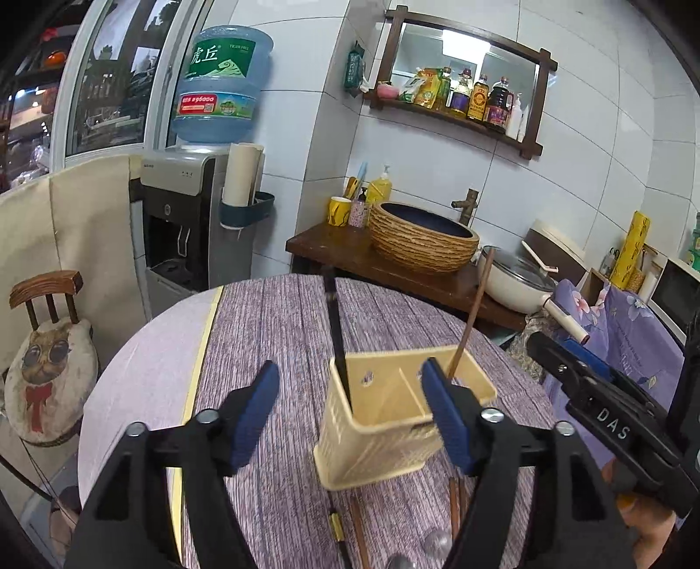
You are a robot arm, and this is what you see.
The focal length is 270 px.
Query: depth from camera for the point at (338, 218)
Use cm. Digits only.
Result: 103.4
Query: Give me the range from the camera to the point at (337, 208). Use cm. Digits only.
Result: 100.9
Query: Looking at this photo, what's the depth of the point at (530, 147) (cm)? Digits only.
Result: 77.1
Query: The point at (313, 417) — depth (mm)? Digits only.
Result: 319
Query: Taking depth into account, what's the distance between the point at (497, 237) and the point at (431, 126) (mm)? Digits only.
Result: 555
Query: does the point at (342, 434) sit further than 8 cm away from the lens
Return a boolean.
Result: true
